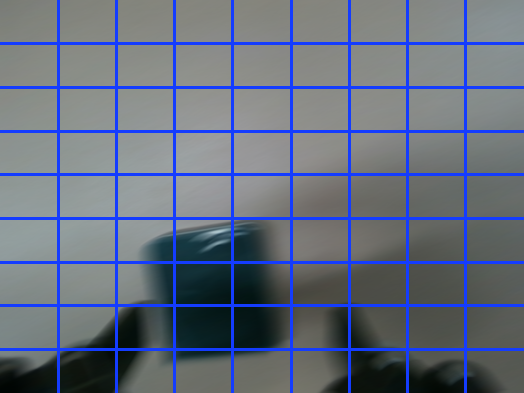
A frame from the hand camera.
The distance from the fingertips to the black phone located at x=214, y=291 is 4.3 centimeters.
